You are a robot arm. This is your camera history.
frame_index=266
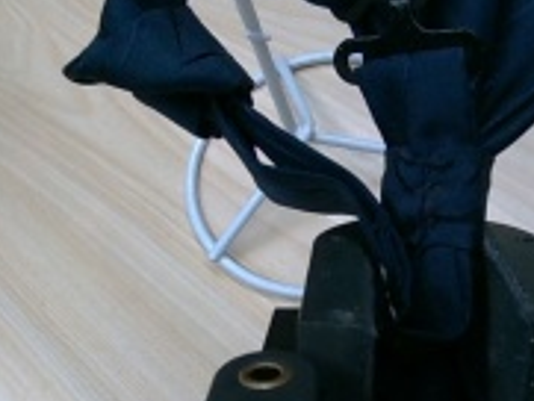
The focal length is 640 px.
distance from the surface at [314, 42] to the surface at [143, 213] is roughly 13 cm
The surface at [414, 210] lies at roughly 9 cm from the camera.
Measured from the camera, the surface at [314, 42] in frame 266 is 35 cm away.
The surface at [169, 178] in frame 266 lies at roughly 33 cm from the camera.
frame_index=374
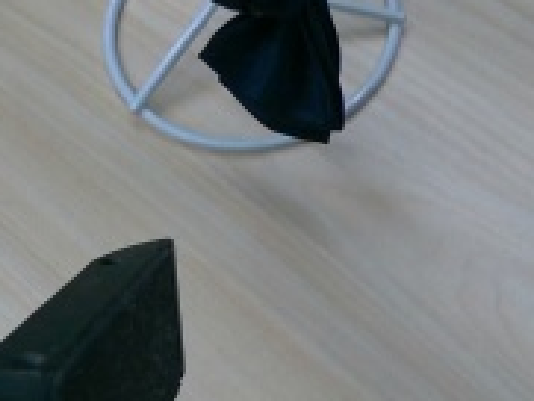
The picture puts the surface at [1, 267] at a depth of 28 cm.
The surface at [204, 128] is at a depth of 28 cm.
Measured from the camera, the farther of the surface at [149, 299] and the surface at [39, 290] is the surface at [39, 290].
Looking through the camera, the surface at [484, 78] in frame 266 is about 9 cm away.
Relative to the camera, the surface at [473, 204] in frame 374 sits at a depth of 25 cm.
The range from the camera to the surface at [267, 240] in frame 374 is 26 cm.
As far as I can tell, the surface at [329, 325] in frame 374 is 24 cm from the camera.
